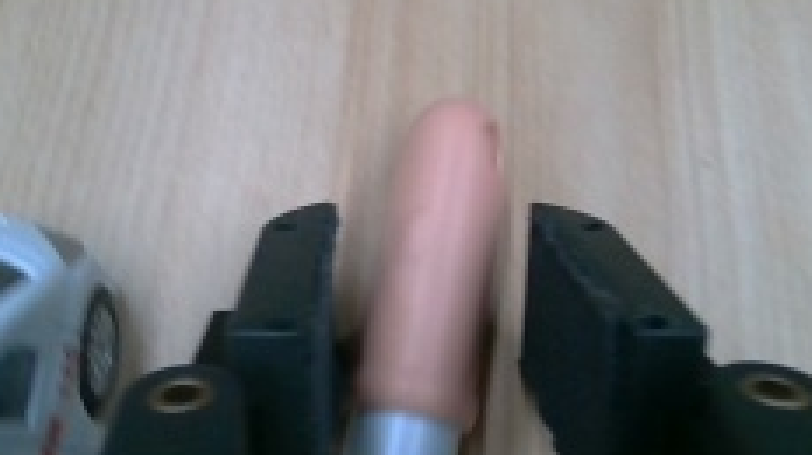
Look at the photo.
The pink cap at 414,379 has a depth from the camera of 8 cm.
